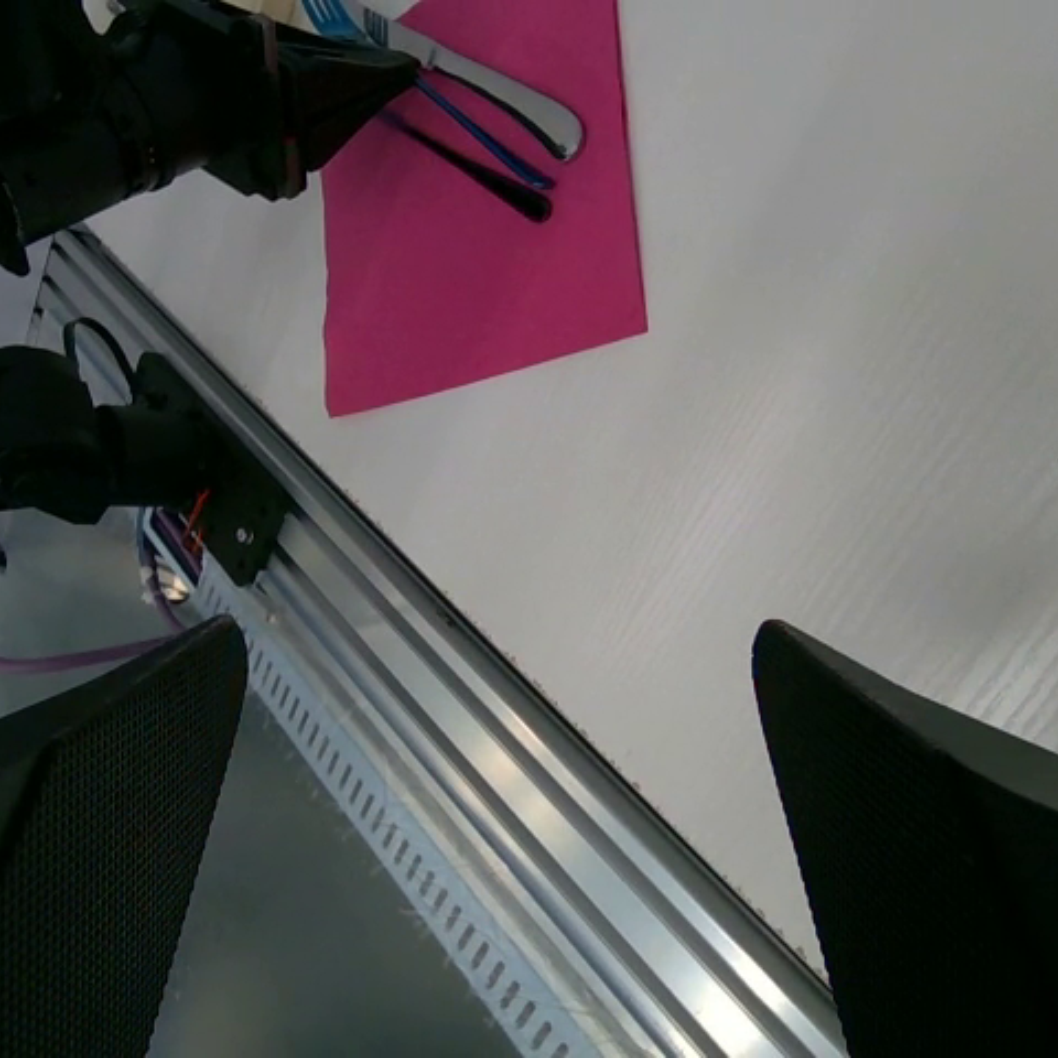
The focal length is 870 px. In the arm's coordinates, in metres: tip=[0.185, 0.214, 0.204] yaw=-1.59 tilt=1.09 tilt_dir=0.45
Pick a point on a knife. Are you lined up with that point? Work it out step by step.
Knife: at (538, 111)
Going straight down, the gripper lands at: (872, 601)
Offset right in the image ≈ -0.134 m
Offset up in the image ≈ 0.212 m
Image right, in the arm's axes = (cos(yaw), sin(yaw)) = (cos(-1.59), sin(-1.59)) = (-0.019, -1.000)
Image up, in the arm's axes = (-sin(yaw), cos(yaw)) = (1.000, -0.019)
Move = offset right · image right + offset up · image up = -0.134 · (-0.019, -1.000) + 0.212 · (1.000, -0.019) = (0.215, 0.130) m
New position = tip + move = (0.185, 0.214) + (0.215, 0.130) = (0.400, 0.344) m
Distance to move = √(0.215² + 0.130²) = 0.251 m
Lined up (within 0.02 m)? 0.251 ≥ 0.02, so no
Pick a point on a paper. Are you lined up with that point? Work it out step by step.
Paper: at (455, 292)
Going straight down, the gripper lands at: (872, 601)
Offset right in the image ≈ -0.193 m
Offset up in the image ≈ 0.145 m
Image right, in the arm's axes = (cos(yaw), sin(yaw)) = (cos(-1.59), sin(-1.59)) = (-0.019, -1.000)
Image up, in the arm's axes = (-sin(yaw), cos(yaw)) = (1.000, -0.019)
Move = offset right · image right + offset up · image up = -0.193 · (-0.019, -1.000) + 0.145 · (1.000, -0.019) = (0.149, 0.190) m
New position = tip + move = (0.185, 0.214) + (0.149, 0.190) = (0.334, 0.404) m
Distance to move = √(0.149² + 0.190²) = 0.241 m
Lined up (within 0.02 m)? 0.241 ≥ 0.02, so no
